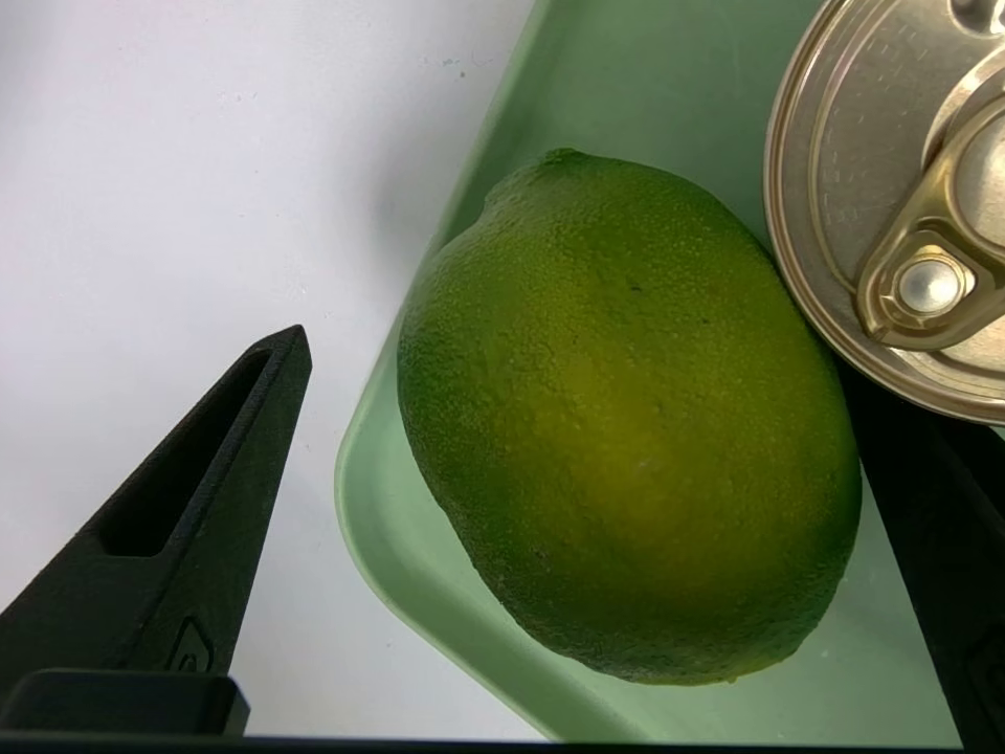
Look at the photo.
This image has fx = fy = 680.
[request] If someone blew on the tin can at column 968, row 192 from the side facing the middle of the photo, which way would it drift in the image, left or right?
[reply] right
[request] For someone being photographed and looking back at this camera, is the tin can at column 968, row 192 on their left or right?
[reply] left
